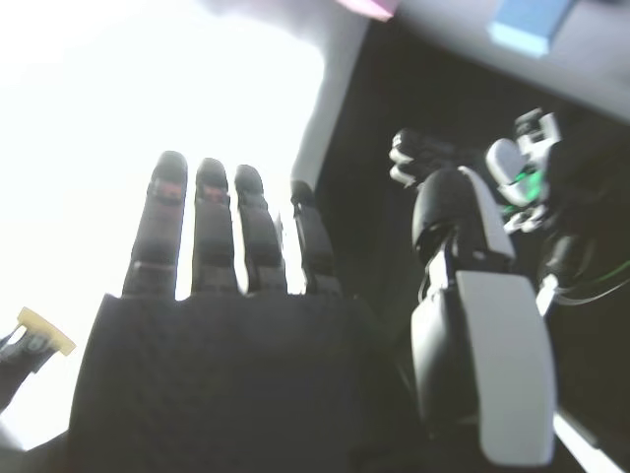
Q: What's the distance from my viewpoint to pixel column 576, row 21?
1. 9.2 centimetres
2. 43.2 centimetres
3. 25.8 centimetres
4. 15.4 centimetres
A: 3
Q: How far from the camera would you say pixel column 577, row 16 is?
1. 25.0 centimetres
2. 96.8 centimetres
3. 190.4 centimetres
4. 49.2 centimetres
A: 1
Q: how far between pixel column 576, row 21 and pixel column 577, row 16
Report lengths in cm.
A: 1.0 centimetres.
